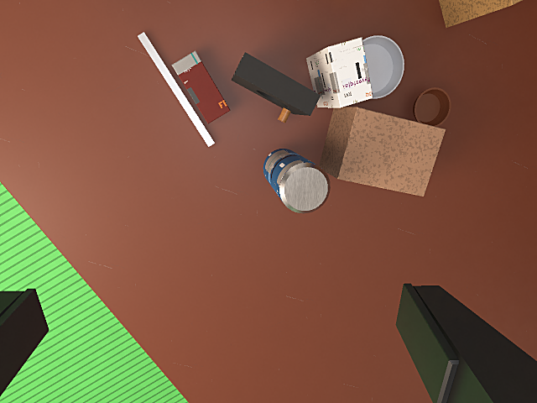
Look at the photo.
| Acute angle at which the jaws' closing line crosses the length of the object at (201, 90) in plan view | 60° |
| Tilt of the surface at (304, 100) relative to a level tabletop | 0° |
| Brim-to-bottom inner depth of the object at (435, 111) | 13 millimeters |
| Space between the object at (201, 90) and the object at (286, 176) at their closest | 76 millimeters |
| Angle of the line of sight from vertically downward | 17° |
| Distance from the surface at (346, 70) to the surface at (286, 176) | 133 millimeters |
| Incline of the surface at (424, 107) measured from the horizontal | 0° |
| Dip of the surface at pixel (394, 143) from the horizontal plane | 0° |
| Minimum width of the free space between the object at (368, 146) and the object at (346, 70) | 6 millimeters |
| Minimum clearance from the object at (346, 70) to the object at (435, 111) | 93 millimeters |
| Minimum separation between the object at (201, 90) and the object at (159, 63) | 6 millimeters |
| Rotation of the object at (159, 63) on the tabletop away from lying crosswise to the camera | 59° |
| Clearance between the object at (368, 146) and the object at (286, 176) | 25 millimeters |
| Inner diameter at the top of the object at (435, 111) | 48 millimeters |
